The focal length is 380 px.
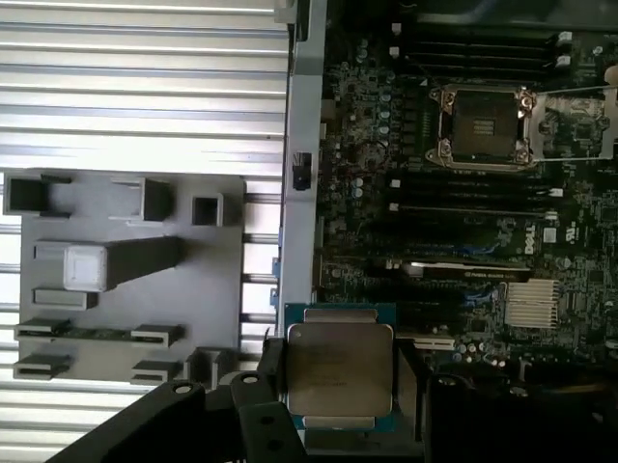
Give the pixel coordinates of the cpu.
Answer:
[338,370]

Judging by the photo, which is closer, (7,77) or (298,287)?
(298,287)

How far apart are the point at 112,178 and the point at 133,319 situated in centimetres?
13.8

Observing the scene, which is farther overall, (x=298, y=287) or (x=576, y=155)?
(x=576, y=155)

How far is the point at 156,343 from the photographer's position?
13.79 inches

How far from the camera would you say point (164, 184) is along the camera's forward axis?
0.364 meters

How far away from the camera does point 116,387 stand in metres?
0.386

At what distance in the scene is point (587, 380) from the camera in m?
0.350

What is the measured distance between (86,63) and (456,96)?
0.356m

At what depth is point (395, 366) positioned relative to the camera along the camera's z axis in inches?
6.12

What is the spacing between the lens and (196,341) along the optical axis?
0.375m

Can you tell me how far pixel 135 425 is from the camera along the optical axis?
84 mm

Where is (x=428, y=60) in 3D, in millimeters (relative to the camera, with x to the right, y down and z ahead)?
(107, -160, 343)

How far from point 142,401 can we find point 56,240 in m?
0.347

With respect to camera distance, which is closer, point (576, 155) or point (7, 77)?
point (576, 155)

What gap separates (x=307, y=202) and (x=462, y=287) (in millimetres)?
219

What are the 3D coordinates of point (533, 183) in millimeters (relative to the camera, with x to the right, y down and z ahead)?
(205, -48, 347)

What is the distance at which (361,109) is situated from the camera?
1.136ft
